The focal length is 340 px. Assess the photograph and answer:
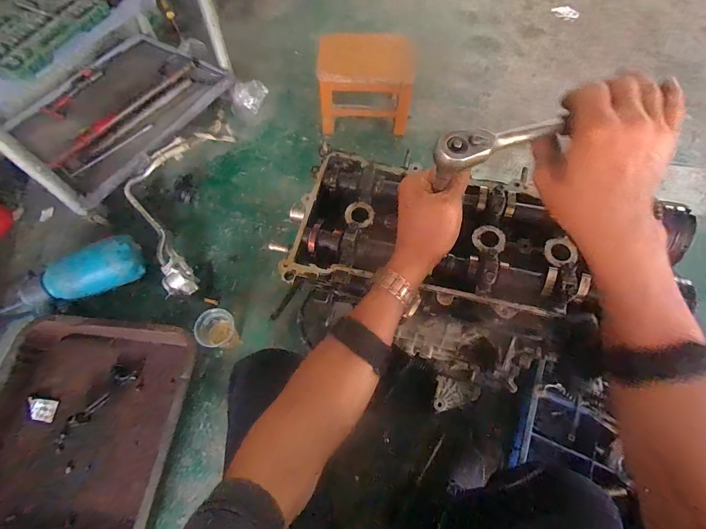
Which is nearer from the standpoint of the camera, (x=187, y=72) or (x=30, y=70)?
(x=30, y=70)

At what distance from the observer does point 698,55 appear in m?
1.496

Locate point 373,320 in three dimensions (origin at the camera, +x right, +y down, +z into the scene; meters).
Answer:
(0.020, 0.053, 0.322)

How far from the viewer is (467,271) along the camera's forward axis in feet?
1.367

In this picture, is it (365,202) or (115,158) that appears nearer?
(365,202)

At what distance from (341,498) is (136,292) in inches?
28.73

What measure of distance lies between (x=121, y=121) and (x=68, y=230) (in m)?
0.357

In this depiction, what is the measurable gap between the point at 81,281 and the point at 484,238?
0.941 m

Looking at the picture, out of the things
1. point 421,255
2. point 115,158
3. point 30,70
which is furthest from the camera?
point 115,158

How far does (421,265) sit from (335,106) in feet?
3.281

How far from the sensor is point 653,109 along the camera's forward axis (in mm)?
252

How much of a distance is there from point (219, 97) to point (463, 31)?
1098 millimetres

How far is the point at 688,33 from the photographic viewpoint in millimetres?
1559

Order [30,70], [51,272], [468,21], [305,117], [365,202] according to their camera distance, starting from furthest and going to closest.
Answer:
1. [468,21]
2. [305,117]
3. [51,272]
4. [30,70]
5. [365,202]

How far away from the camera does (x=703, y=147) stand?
4.150 ft

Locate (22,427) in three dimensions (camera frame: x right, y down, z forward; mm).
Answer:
(-687, 339, 706)

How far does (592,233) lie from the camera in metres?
0.261

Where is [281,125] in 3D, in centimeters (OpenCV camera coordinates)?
(-26.7, -52.0, 127.0)

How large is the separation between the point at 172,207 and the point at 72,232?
277mm

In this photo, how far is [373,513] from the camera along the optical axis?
74.7 cm

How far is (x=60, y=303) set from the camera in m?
0.837

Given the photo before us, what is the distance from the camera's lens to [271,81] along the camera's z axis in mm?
1350
